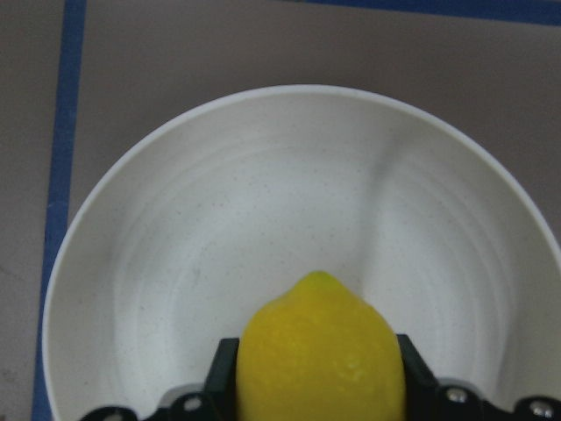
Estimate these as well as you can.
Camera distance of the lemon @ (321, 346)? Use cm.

Approximately 12.0 cm.

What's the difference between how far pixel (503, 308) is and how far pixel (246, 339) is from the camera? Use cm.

Approximately 2.6 cm.

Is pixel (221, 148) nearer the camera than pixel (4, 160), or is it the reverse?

Pixel (221, 148).

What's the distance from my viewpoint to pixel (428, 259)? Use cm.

Approximately 16.6 cm.

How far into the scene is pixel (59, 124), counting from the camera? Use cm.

Approximately 18.2 cm.

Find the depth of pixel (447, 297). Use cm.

Approximately 16.7 cm.

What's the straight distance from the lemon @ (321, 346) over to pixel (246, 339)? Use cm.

Approximately 2.8 cm.

